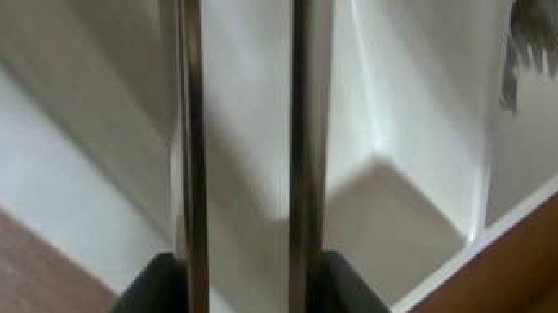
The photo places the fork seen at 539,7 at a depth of 8.5 in.
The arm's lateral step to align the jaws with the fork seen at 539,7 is 4.6 in to the right.
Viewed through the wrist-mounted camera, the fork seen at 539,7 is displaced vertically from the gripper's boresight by 0.4 in up.
